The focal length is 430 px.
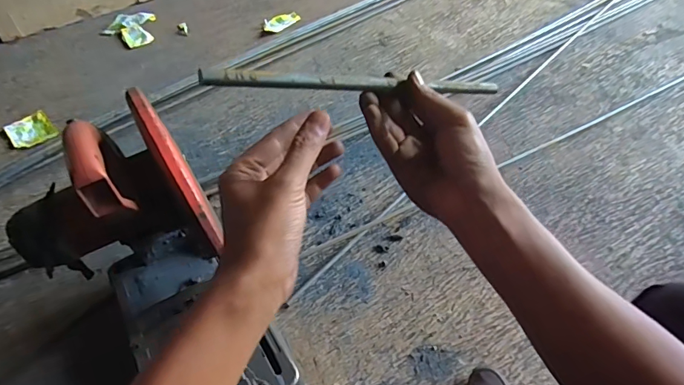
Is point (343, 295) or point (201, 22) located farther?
point (201, 22)

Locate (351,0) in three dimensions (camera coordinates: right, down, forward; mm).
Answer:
(37, -774, 1755)

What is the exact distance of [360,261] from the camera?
3.181ft

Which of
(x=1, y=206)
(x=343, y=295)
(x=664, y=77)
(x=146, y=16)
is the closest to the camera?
(x=343, y=295)

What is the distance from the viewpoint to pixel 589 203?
40.69 inches

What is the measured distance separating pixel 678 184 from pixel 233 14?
62.70 inches

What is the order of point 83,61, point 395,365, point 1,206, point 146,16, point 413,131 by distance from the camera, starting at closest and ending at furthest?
point 413,131 < point 395,365 < point 1,206 < point 83,61 < point 146,16

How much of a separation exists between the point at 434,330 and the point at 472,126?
621 mm

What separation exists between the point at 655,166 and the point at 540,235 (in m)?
0.984

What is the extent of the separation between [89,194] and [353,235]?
648 mm

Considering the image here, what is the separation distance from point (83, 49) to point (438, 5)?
1.381 meters

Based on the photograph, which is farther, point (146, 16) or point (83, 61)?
point (146, 16)

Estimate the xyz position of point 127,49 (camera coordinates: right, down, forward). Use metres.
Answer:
(-0.811, -0.539, 1.606)

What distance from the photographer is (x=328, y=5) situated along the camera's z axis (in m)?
1.743

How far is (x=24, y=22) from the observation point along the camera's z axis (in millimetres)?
1653

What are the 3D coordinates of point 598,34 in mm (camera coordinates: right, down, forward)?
(880, -539, 1512)

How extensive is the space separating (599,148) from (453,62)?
528mm

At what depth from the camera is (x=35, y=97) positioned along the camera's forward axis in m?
1.420

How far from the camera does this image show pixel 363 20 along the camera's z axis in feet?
5.398

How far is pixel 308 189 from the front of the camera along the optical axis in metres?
0.342

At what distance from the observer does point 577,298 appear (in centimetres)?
32.2

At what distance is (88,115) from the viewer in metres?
1.368

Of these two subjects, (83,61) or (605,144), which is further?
(83,61)
